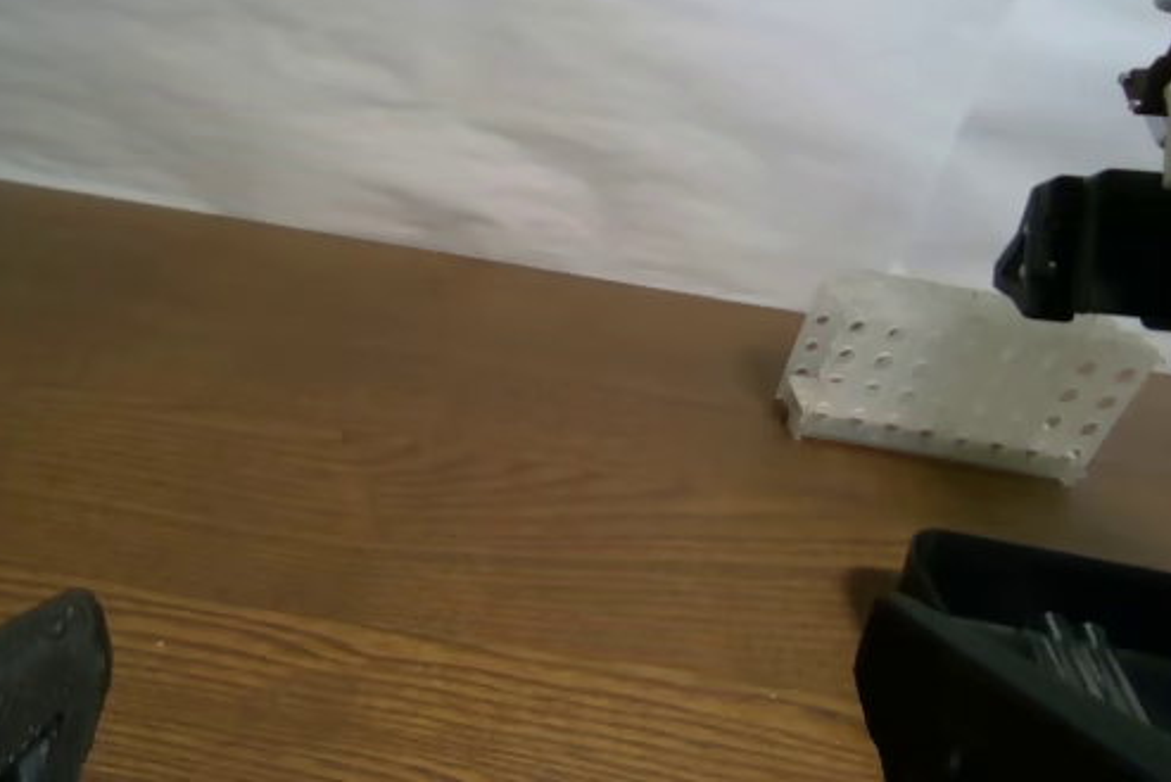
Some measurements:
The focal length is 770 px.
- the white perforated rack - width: 10.1 cm
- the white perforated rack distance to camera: 45.0 cm
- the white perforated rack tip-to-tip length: 18.9 cm
